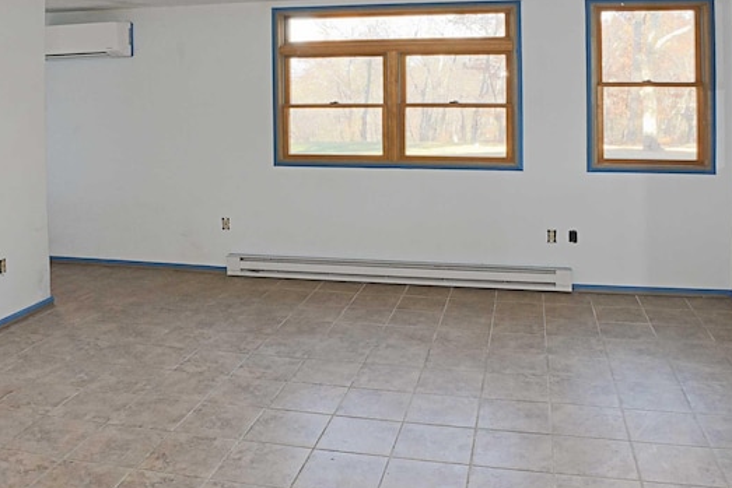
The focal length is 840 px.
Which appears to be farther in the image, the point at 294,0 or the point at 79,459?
the point at 294,0

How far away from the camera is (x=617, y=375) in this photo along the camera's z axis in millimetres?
4358

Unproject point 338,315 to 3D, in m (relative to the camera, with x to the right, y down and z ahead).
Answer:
(-0.19, 0.47, 5.58)

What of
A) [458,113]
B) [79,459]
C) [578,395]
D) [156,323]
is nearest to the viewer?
[79,459]

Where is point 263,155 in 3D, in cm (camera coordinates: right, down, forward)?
(-82, -71, 670)

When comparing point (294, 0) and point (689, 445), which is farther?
point (294, 0)

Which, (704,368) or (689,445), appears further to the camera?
(704,368)

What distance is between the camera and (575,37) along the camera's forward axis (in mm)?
5987

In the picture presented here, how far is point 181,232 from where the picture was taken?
699cm

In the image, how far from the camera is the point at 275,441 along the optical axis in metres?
3.53

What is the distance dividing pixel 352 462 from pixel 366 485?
213mm

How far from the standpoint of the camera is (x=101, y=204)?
23.5ft

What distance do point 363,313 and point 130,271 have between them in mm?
2384

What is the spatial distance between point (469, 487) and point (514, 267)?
10.8 feet

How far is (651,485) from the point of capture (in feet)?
10.2

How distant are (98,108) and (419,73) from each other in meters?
2.76

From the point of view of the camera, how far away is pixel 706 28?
583 cm

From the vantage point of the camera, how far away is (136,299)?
6010mm

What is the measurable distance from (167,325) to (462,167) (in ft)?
8.16

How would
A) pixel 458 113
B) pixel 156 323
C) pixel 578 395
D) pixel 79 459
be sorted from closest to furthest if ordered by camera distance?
1. pixel 79 459
2. pixel 578 395
3. pixel 156 323
4. pixel 458 113

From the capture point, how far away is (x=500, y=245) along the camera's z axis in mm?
6324

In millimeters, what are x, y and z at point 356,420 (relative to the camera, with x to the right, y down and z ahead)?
(-44, 788, 3757)

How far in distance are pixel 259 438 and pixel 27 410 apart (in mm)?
1166
